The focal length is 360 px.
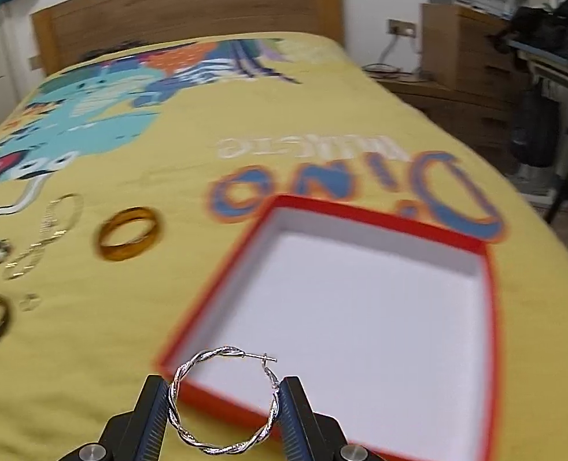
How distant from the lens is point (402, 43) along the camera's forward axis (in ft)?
5.509

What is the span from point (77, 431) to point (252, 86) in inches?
35.45

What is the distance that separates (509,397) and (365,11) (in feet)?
6.201

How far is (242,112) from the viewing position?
698 mm

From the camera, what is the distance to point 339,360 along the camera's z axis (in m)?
0.235

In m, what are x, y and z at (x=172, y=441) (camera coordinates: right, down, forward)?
(-0.066, 0.128, 0.183)

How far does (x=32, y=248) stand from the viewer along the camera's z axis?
0.342 m

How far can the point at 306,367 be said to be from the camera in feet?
0.757

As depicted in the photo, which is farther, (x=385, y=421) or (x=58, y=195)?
(x=58, y=195)

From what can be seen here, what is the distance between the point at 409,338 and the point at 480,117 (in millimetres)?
1670

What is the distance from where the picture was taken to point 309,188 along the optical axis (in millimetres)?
410

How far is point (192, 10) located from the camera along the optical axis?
1.477 m

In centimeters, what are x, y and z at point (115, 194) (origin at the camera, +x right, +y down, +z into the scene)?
(-21.2, -5.3, 42.1)

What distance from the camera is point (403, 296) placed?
11.07 inches

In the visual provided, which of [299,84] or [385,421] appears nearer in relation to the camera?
[385,421]

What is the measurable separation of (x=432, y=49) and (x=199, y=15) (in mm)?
1148
